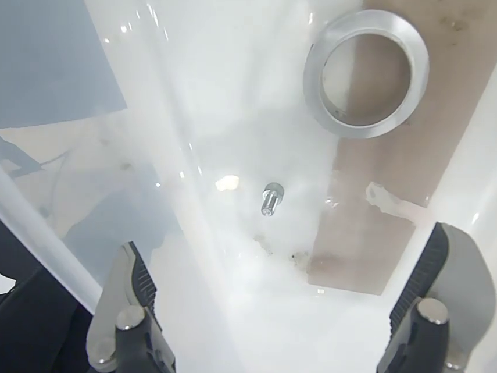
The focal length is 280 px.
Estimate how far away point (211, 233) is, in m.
0.217
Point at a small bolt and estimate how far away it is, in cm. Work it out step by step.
Position in the image: (270, 201)
Endpoints: (267, 216), (276, 182)
Span in pixels = √((276 − 267)² + (216 − 182)²) = 35 px
True span ≈ 2.4 cm
Distance = focal length × true span / span in pixels = 280 × 2.4 / 35 = 19.2 cm
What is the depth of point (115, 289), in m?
0.096
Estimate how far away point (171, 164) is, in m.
0.177
